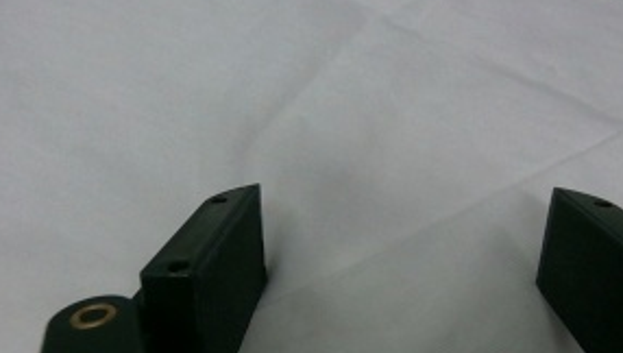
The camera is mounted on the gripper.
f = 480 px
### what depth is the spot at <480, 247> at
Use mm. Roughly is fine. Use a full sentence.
The spot at <480, 247> sits 105 millimeters from the camera.

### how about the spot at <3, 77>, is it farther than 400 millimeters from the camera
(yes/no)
No

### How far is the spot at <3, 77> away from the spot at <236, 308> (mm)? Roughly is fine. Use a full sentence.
The estimated distance from the spot at <236, 308> to the spot at <3, 77> is 111 millimeters.

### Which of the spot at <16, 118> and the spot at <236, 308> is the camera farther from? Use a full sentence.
Between the spot at <16, 118> and the spot at <236, 308>, the more distant from the lens is the spot at <16, 118>.

